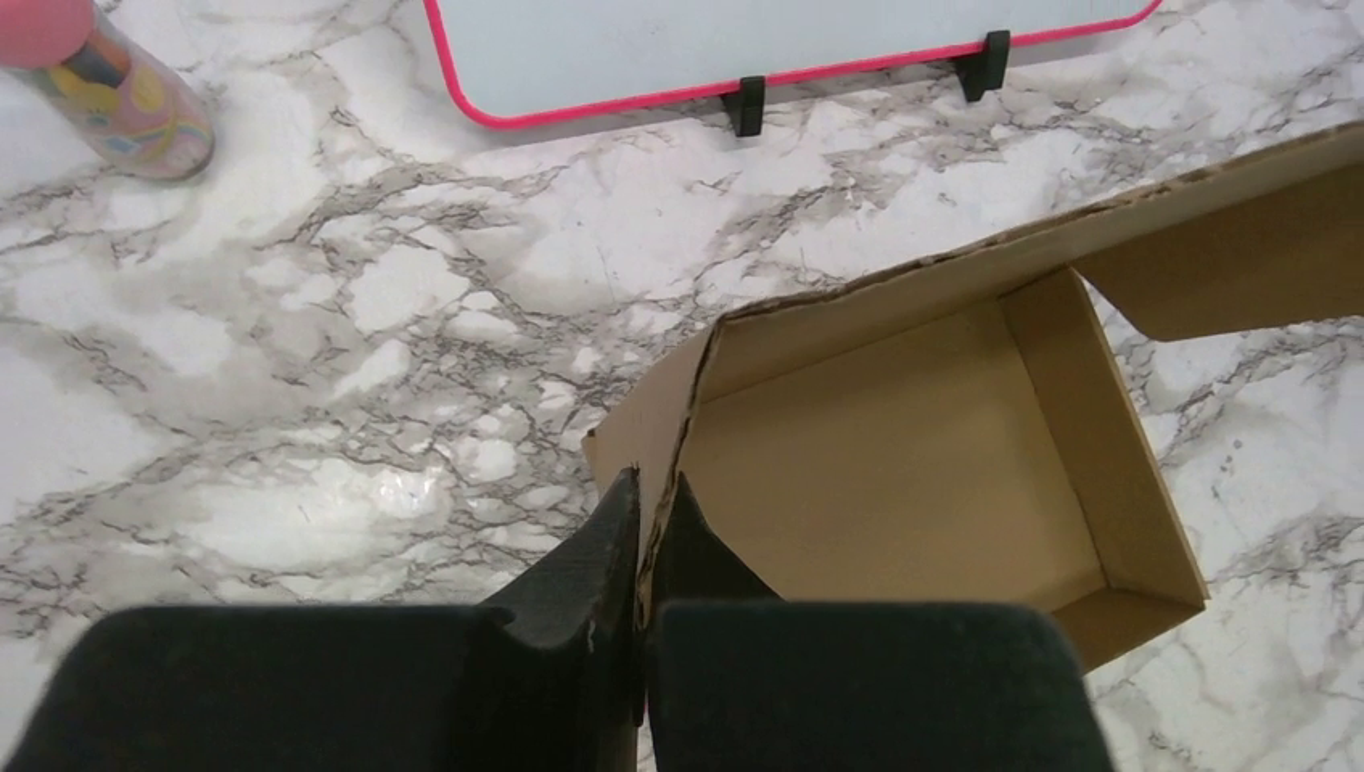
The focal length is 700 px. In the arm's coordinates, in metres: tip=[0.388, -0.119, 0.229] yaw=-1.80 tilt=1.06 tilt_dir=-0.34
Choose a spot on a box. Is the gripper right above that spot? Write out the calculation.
Box: at (893, 417)
Going straight down, the gripper lands at: (589, 503)
Error right in the image ≈ 0.163 m
Error up in the image ≈ 0.046 m
Image right, in the arm's axes = (cos(yaw), sin(yaw)) = (cos(-1.80), sin(-1.80)) = (-0.227, -0.974)
Image up, in the arm's axes = (-sin(yaw), cos(yaw)) = (0.974, -0.227)
Move = error right * image right + error up * image up = 0.163 * (-0.227, -0.974) + 0.046 * (0.974, -0.227) = (0.008, -0.169) m
Target = tip + move = (0.388, -0.119) + (0.008, -0.169) = (0.396, -0.288) m
Length of the move = sqrt(0.008^2 + (-0.169)^2) = 0.169 m
Lined up (within 0.02 m)? 0.169 >= 0.02, so no
